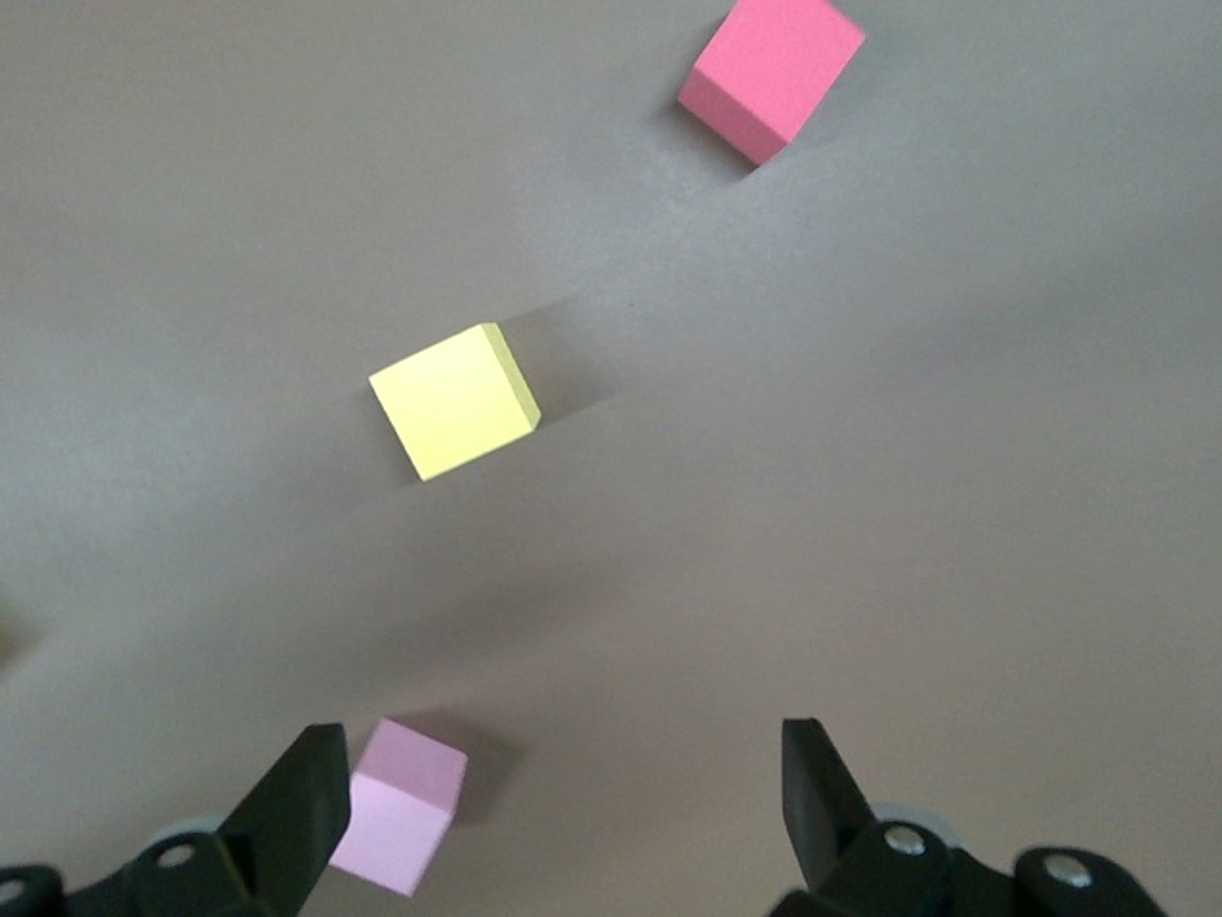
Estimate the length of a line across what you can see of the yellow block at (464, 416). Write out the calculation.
Real size ~ 5.9 cm
Edge pixels: (432, 348), (482, 455)
Size in the image = sqrt((482 - 432)**2 + (455 - 348)**2) = 118 px
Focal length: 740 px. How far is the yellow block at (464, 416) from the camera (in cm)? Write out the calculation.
Distance from the camera = focal length * real size / size in the image = 740 * 5.9 / 118 = 37.0 cm
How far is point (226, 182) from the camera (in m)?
0.399
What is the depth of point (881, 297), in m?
0.425
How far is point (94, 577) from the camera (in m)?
0.441
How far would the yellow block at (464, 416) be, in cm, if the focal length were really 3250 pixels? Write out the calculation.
Distance from the camera = focal length * real size / size in the image = 3250 * 5.9 / 118 = 162.5 cm
